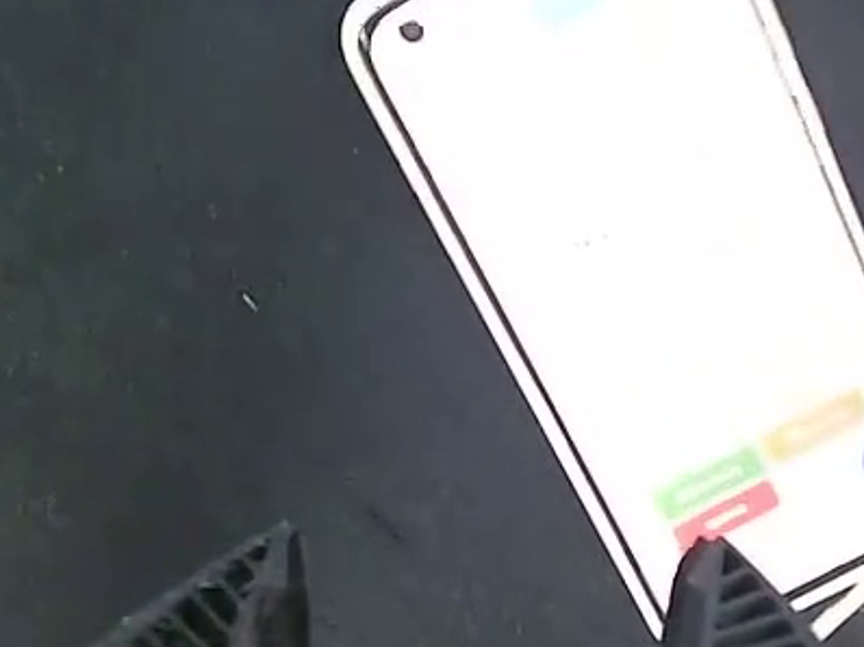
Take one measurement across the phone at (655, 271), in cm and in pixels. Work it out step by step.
Physical size ≈ 7.8 cm
Edges: (501, 355), (840, 173)
Size in pixels = √((840 - 501)² + (355 - 173)²) = 385 px
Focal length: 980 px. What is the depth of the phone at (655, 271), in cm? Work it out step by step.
Depth = focal length · physical size / size in pixels = 980 · 7.8 / 385 = 19.9 cm
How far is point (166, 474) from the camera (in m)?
0.223
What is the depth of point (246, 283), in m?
0.210
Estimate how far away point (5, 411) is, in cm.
21.8
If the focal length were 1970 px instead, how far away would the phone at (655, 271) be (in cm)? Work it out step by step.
Depth = focal length · physical size / size in pixels = 1970 · 7.8 / 385 = 39.9 cm
